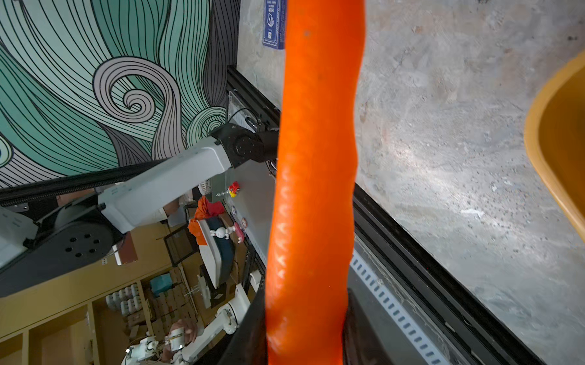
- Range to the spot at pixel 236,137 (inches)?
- It's about 16.4 in away.
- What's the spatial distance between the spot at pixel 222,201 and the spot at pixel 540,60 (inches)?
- Just about 39.8 in.
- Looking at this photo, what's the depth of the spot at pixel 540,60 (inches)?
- Approximately 7.1 in.
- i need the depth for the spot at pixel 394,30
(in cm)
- Roughly 26.9 cm from the viewpoint.
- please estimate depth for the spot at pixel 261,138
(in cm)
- 46.7 cm, roughly.
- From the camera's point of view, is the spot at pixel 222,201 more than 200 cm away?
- No.
